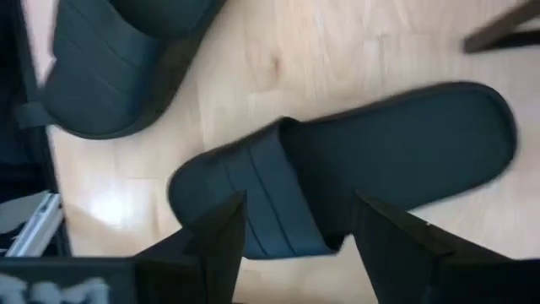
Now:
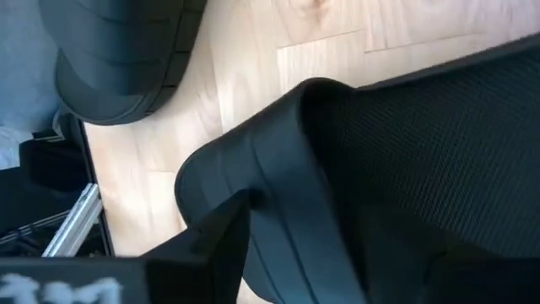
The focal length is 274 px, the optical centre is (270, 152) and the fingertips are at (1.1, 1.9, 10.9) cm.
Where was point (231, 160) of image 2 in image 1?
[232, 166]
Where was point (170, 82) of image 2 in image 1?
[162, 108]
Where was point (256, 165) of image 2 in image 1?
[254, 171]
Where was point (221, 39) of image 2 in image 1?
[206, 81]
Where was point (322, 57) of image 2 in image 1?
[279, 100]
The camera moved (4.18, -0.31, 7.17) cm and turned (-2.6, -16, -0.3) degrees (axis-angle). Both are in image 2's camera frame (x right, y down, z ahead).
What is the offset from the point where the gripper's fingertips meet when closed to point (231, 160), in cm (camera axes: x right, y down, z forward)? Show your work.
In image 1: (232, 166)
Lens distortion: small
Corrected for the turn = (232, 166) rotated by (2.6, 16, 0.3) degrees = (309, 153)
Disparity in x = 309 - 231 = 78 px
Pixels from centre = 309 - 270 = 39 px
Depth = (focal length * move right - pixels from centre * move ahead) / disparity = (274 * 4.18 - 39 * 7.17) / 78 = (1145.32 - 279.63) / 78 = 865.69 / 78 = 11.1 cm
Right of the camera = (x - centre x) * depth / focal length = (231 - 270) * 11.1 / 274 = -1.6 cm
Down from the camera = (y - centre y) * depth / focal length = (160 - 152) * 11.1 / 274 = 0.3 cm
From the fingertips = (right, down, depth) - fingertips = (-1.6, 0.3, 11.1) - (1.1, 1.9, 10.9) = (-2.7, -1.6, 0.2) cm
Would the fingertips close on that exact spot? maybe
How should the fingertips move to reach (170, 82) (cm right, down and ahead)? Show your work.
In image 1: (162, 108)
Lens distortion: small
Corrected for the turn = (162, 108) rotated by (2.6, 16, 0.3) degrees = (243, 98)
Disparity in x = 243 - 170 = 73 px
Pixels from centre = 243 - 270 = -27 px
Depth = (focal length * move right - pixels from centre * move ahead) / disparity = (274 * 4.18 - (-27) * 7.17) / 73 = (1145.32 - (-193.59)) / 73 = 1338.91 / 73 = 18.3 cm
Right of the camera = (x - centre x) * depth / focal length = (170 - 270) * 18.3 / 274 = -6.7 cm
Down from the camera = (y - centre y) * depth / focal length = (82 - 152) * 18.3 / 274 = -4.7 cm
From the fingertips = (right, down, depth) - fingertips = (-6.7, -4.7, 18.3) - (1.1, 1.9, 10.9) = (-7.8, -6.6, 7.4) cm
Would the fingertips close on that exact spot? no
